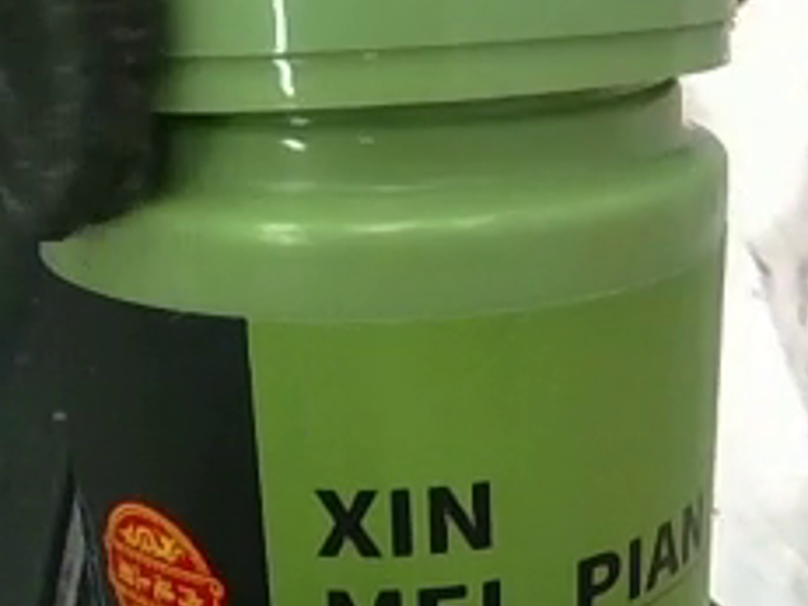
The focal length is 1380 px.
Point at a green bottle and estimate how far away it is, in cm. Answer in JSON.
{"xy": [397, 359], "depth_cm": 7.9}
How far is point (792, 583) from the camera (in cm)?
32.8
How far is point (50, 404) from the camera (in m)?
0.380
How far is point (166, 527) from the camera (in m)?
0.087
